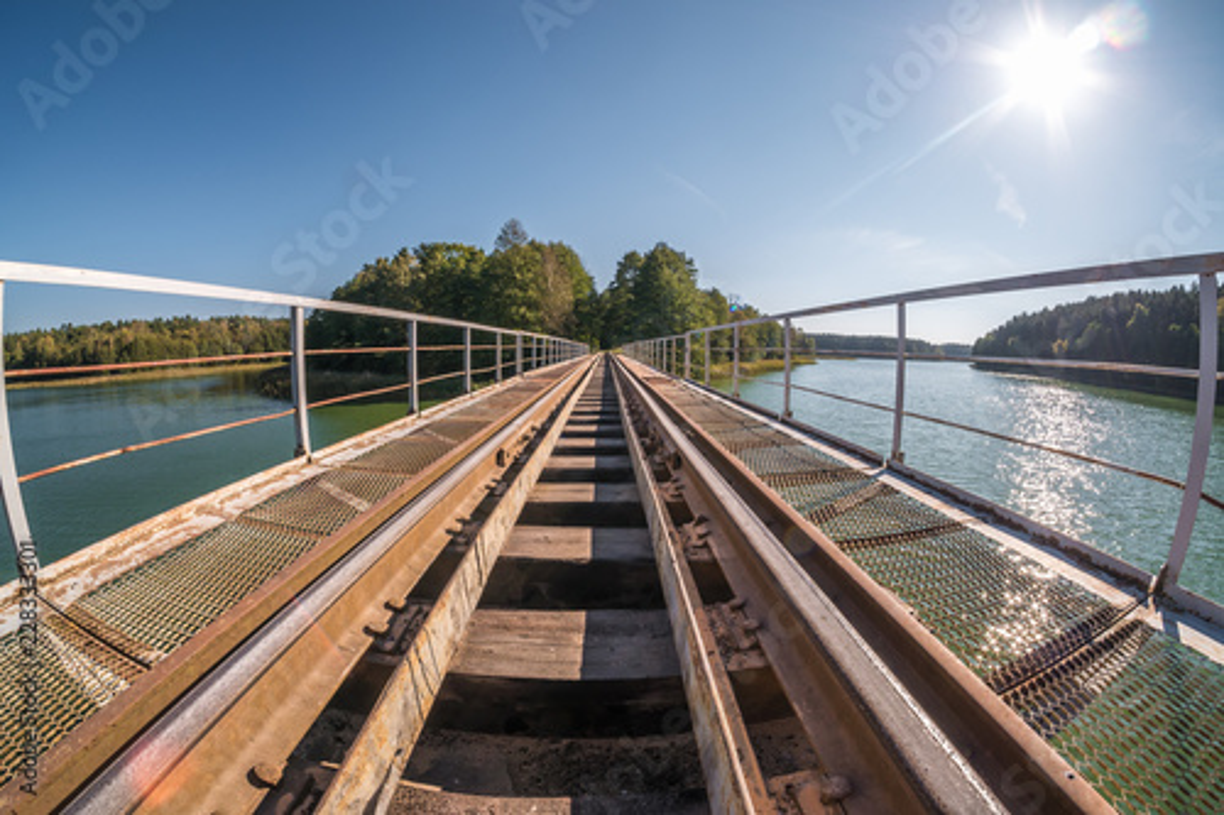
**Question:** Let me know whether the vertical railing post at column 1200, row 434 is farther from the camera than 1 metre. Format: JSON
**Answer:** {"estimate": true}

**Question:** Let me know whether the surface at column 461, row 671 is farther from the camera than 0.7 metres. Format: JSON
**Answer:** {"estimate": true}

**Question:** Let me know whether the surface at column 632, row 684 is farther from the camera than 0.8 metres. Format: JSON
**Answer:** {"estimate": true}

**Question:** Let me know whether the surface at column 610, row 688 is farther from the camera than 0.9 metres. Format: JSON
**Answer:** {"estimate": true}

